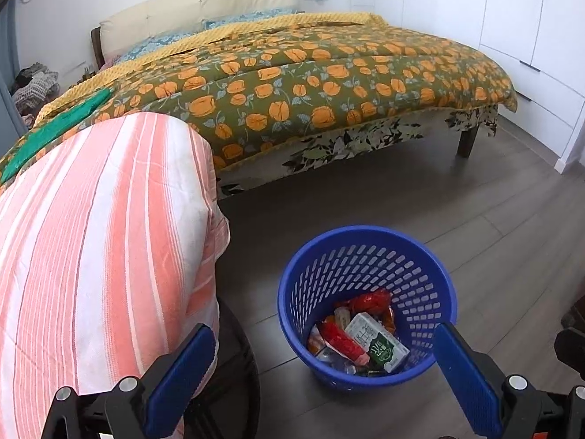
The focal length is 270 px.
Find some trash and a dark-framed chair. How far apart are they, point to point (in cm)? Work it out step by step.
Trash: pixel (360, 338), depth ≈ 48.5 cm
Dark-framed chair: pixel (232, 399), depth ≈ 49.9 cm
Difference across the image ≈ 30.8 cm
Depth difference = 49.9 − 48.5 = 1.4 cm
Total distance = √(difference across the image² + depth difference²) = √(30.8² + 1.4²) = 30.8 cm
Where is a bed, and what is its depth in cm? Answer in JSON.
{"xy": [325, 82], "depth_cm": 49.4}
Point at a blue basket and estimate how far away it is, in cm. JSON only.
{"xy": [430, 276], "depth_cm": 41.7}
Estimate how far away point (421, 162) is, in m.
1.019
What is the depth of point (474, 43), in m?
1.170
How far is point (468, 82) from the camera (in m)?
0.631
